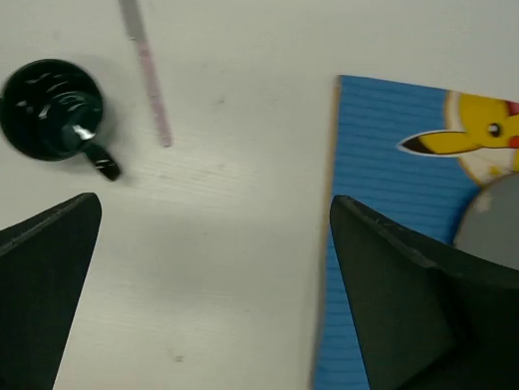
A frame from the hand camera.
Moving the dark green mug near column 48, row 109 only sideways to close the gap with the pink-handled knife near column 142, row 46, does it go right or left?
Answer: right
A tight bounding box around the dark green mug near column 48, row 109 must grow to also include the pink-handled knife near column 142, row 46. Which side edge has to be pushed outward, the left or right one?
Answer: right
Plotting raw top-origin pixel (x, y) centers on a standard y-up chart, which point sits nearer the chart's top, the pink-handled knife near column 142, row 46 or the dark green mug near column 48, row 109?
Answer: the dark green mug
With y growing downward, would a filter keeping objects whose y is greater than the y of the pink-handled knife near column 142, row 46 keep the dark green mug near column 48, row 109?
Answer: yes
